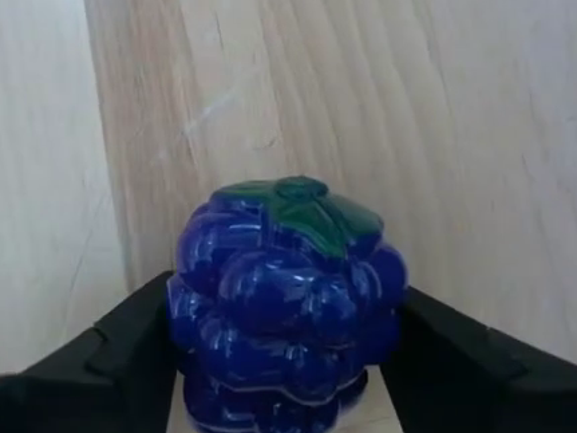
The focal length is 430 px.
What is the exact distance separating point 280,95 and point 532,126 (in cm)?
6.2

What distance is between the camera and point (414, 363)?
0.282 ft

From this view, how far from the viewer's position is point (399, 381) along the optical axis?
3.62 inches

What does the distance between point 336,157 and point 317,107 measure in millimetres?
13

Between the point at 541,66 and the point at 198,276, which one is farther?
the point at 541,66

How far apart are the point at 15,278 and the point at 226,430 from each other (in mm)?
58

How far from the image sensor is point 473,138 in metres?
0.109

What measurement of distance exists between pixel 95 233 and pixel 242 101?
0.046 metres

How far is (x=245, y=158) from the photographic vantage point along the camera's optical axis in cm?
10.0

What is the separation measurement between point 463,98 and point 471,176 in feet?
0.062

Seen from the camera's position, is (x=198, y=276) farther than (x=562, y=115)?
No

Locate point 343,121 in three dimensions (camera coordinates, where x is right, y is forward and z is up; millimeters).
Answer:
(13, 104, 22)

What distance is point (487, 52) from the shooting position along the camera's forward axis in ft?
0.365

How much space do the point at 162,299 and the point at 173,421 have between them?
1.18 inches

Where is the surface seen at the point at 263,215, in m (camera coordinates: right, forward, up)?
(-0.004, 0.072, 0.000)

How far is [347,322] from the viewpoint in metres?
0.069

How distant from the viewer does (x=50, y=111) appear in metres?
0.095

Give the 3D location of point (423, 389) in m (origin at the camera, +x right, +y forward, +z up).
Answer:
(0.025, 0.083, -0.032)

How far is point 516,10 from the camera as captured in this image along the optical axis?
0.113 meters

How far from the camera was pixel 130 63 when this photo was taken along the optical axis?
9.9 centimetres
